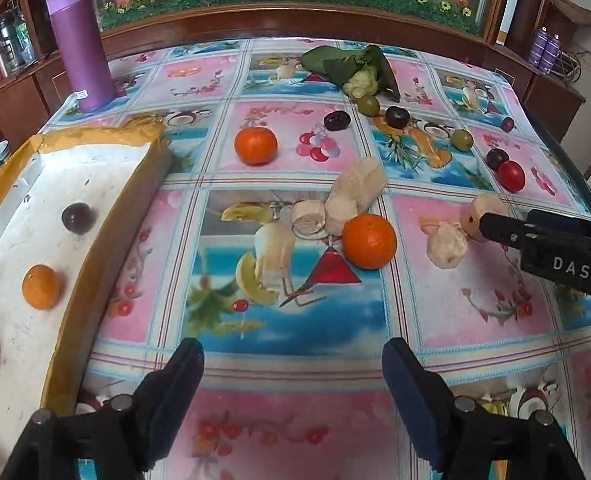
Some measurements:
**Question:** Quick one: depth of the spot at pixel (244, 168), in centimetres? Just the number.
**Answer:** 24.6

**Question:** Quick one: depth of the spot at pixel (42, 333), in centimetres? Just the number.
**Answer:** 14.9

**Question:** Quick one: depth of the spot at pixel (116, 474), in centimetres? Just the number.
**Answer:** 4.2

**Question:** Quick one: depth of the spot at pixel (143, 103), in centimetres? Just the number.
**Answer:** 33.3

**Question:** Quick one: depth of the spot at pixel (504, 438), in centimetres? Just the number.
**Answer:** 5.3

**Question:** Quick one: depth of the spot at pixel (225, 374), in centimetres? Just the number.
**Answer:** 14.9

